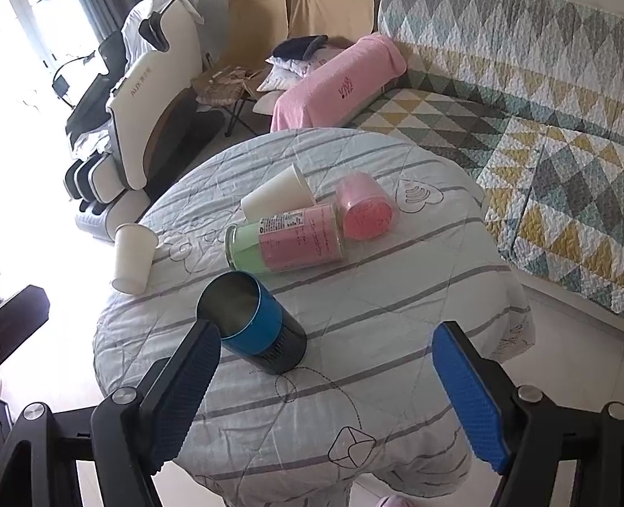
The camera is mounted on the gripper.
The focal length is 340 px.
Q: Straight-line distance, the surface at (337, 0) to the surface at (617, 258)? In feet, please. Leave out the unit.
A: 5.1
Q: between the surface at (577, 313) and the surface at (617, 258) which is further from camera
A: surface at (577, 313)
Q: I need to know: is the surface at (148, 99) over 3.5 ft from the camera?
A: Yes
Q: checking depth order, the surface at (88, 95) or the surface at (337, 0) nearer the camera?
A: surface at (337, 0)
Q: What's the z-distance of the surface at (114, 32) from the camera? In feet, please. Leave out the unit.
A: 5.7
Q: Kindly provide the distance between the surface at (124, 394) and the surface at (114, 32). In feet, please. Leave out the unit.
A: 8.6
